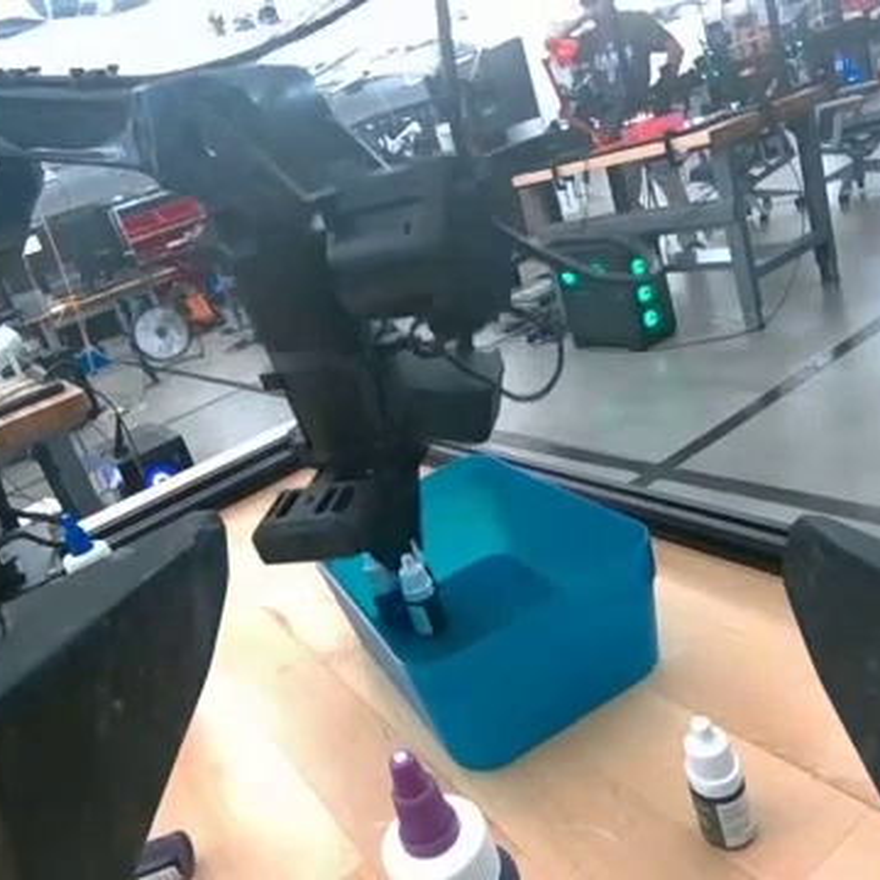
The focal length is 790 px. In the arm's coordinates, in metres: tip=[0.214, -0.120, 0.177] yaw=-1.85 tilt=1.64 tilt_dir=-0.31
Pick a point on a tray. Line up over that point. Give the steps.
Tray: at (543, 641)
Spot straight below the gripper: below the picture
Error right in the picture ≈ -0.003 m
Error up in the picture ≈ 0.206 m
Picture right, in the arm's axes = (cos(yaw), sin(yaw)) = (cos(-1.85), sin(-1.85)) = (-0.276, -0.961)
Picture up, in the arm's axes = (-sin(yaw), cos(yaw)) = (0.961, -0.276)
Move = error right · picture right + error up · picture up = -0.003 · (-0.276, -0.961) + 0.206 · (0.961, -0.276) = (0.199, -0.054) m
Goal = tip + move = (0.214, -0.120) + (0.199, -0.054) = (0.413, -0.174) m
Length of the move = √(0.199² + (-0.054)²) = 0.206 m
Lined up before the move (within 0.02 m)? 0.206 ≥ 0.02, so no
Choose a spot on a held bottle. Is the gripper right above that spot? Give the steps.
Held bottle: at (419, 590)
Spot straight below the gripper: below the picture
Error right in the picture ≈ -0.067 m
Error up in the picture ≈ 0.320 m
Picture right, in the arm's axes = (cos(yaw), sin(yaw)) = (cos(-1.85), sin(-1.85)) = (-0.276, -0.961)
Picture up, in the arm's axes = (-sin(yaw), cos(yaw)) = (0.961, -0.276)
Move = error right · picture right + error up · picture up = -0.067 · (-0.276, -0.961) + 0.320 · (0.961, -0.276) = (0.326, -0.024) m
Goal = tip + move = (0.214, -0.120) + (0.326, -0.024) = (0.540, -0.144) m
Length of the move = √(0.326² + (-0.024)²) = 0.327 m
Lined up (within 0.02 m)? 0.327 ≥ 0.02, so no
